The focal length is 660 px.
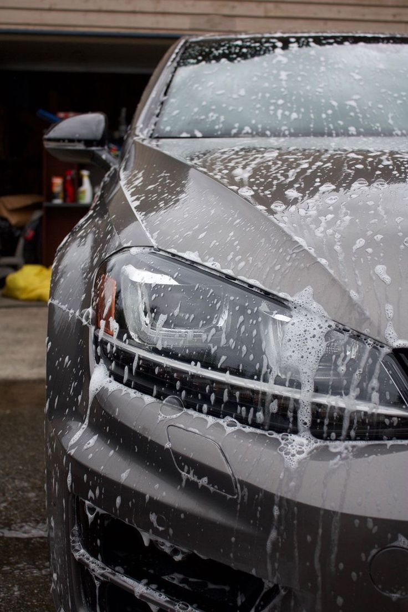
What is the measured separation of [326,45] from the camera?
7.88 ft

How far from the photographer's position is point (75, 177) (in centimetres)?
685

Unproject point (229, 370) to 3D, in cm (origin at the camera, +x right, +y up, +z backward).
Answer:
(4, -10, -102)

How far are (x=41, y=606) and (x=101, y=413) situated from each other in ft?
2.80

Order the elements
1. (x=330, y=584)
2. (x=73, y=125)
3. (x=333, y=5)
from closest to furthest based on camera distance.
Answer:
(x=330, y=584) < (x=73, y=125) < (x=333, y=5)

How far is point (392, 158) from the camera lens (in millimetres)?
1510

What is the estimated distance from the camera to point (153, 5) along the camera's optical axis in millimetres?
6379

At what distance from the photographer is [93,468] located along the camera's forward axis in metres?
1.09

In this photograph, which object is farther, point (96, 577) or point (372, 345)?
point (96, 577)

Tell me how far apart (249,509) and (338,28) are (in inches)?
257

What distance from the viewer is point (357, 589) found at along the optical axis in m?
0.88

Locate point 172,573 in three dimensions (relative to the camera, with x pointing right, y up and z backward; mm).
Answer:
(-52, -433, -1072)

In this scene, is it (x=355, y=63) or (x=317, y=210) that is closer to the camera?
(x=317, y=210)

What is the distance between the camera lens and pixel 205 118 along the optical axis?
2061 mm

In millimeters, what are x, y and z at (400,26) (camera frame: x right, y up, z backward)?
(1992, 2834, -6715)

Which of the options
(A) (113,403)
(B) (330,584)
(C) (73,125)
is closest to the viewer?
(B) (330,584)

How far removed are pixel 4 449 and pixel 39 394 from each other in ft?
2.51

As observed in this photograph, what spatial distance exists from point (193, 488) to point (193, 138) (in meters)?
1.25

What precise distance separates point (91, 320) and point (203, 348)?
0.90 feet

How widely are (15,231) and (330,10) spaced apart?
3987mm

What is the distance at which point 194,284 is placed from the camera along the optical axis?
1.11 meters

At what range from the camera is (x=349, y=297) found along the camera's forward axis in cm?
101

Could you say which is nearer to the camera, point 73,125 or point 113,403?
point 113,403
